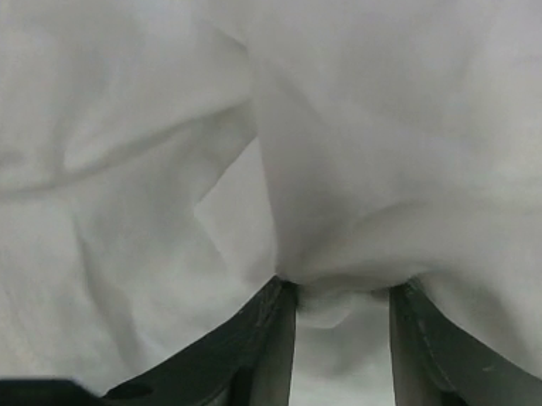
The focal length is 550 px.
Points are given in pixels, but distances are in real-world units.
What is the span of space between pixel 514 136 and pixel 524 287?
0.133ft

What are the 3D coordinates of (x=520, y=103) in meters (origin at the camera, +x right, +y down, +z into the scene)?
(0.055, -0.022, 0.117)

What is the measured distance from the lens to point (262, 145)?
0.448 feet

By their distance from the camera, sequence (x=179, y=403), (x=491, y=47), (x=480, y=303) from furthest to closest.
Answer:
(x=480, y=303), (x=491, y=47), (x=179, y=403)

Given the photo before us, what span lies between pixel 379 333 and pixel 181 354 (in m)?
0.073

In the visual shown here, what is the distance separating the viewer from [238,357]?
9.0 centimetres

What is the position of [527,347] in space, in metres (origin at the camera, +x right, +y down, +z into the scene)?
(0.068, 0.039, 0.140)

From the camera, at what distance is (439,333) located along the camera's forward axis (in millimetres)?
97

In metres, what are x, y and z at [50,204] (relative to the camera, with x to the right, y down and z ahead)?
(-0.054, 0.000, 0.143)

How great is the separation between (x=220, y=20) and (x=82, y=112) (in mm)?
40

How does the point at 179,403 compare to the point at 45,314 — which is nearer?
the point at 179,403

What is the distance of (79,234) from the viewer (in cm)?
14.5

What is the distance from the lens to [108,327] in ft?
0.500

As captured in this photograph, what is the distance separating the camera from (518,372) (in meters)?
0.078

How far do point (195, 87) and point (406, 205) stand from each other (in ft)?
0.191

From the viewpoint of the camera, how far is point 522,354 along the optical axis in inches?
5.55

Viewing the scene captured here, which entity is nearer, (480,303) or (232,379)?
(232,379)

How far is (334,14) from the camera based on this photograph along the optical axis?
0.122 metres

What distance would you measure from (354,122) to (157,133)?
1.89 inches

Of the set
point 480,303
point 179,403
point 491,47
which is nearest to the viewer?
point 179,403

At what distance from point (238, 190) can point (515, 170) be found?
68mm

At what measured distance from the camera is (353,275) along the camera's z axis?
0.141 metres

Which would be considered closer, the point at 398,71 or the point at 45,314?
the point at 398,71
